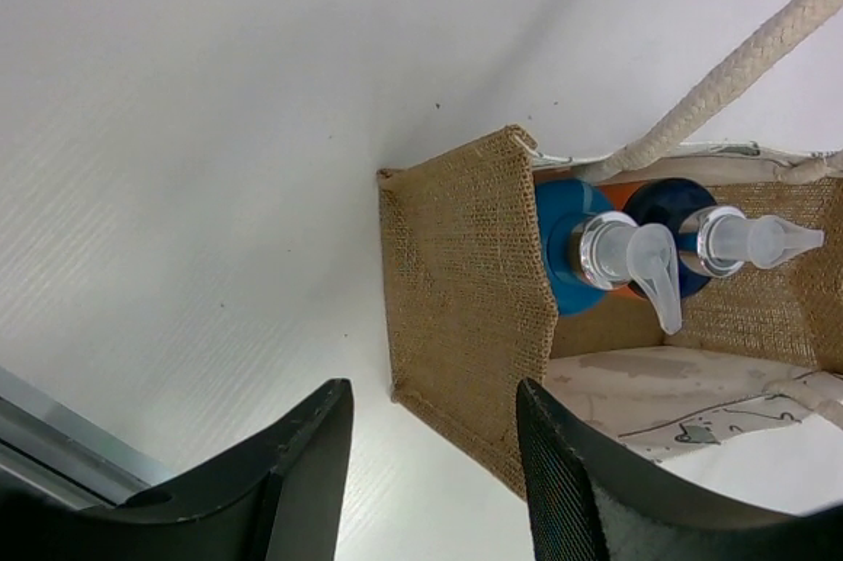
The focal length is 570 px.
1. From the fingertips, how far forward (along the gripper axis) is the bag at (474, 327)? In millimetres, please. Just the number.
83
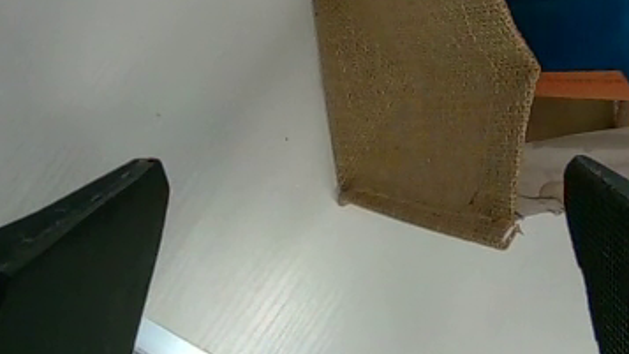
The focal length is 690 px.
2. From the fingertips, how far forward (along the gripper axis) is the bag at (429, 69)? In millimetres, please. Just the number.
121
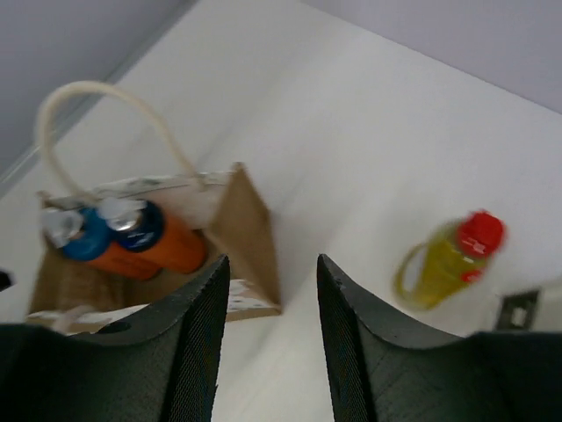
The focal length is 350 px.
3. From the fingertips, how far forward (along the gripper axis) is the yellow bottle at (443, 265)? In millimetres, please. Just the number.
62
